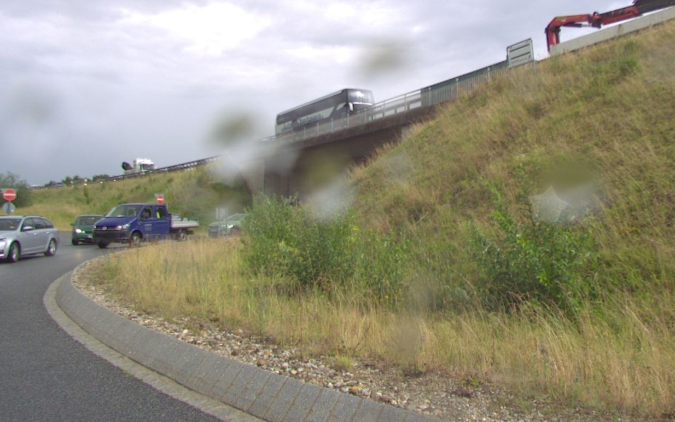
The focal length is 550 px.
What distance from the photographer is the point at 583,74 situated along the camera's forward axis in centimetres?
1454

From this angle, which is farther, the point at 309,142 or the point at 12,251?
the point at 309,142

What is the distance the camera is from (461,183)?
12.6 meters

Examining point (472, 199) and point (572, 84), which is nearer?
point (472, 199)

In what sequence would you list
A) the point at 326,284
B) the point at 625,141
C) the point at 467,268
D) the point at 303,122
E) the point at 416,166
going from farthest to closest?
the point at 303,122 > the point at 416,166 > the point at 625,141 > the point at 467,268 > the point at 326,284

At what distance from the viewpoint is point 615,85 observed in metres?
12.9

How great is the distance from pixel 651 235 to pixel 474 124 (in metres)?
10.3

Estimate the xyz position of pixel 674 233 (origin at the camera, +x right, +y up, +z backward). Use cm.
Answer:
(445, -29, -696)

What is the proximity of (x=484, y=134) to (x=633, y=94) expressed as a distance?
12.7 feet

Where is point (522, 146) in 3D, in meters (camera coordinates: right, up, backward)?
(4.43, 1.50, -12.77)

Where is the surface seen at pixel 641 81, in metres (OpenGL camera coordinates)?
(6.75, 2.78, -11.69)

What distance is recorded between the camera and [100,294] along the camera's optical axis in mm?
8393

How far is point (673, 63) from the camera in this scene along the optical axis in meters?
11.9

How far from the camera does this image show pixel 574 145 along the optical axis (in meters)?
11.4

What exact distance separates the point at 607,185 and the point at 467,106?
11.0m

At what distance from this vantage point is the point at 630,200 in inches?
323

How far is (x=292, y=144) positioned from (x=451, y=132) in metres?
26.1

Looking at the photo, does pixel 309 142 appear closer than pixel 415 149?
No

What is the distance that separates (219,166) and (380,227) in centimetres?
4384

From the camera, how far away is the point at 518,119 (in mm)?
13932

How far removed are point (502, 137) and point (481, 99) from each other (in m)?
6.29

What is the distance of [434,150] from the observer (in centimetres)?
1688

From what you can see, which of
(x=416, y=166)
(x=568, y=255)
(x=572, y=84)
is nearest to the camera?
(x=568, y=255)
